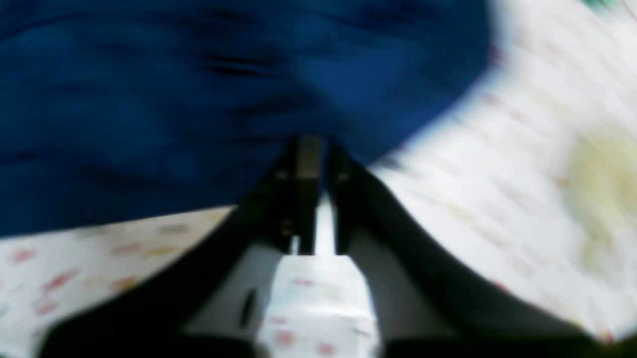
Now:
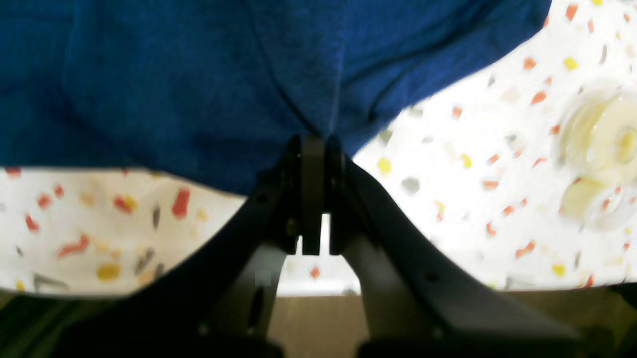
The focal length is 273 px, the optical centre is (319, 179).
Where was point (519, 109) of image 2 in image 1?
[498, 153]
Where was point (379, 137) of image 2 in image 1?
hidden
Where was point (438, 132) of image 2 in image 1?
[420, 185]
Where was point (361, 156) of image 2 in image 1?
hidden
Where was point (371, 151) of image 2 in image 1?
hidden
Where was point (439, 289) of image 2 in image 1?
on the gripper
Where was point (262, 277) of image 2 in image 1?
on the gripper
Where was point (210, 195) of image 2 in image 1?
hidden
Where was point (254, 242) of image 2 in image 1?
on the gripper
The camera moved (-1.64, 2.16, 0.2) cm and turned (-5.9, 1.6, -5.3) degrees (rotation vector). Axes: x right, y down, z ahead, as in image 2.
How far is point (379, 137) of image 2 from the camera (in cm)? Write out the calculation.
In image 1: hidden, so can't triangulate
Estimated depth ~ 17.2 cm
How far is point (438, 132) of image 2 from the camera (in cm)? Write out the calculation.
In image 1: (420, 185)
Lens distortion: small
With the camera's turn undone = (420, 185) rotated by (5.9, -1.6, 5.3) degrees = (412, 166)
Disparity in y = 166 - 132 = 34 px
Pixels from centre = 166 - 179 = -13 px
Depth = (focal length * move down - pixels from centre * move ahead) / disparity = (273 * 2.16 - (-13) * 0.2) / 34 = (589.68 - (-2.6)) / 34 = 592.28 / 34 = 17.4 cm
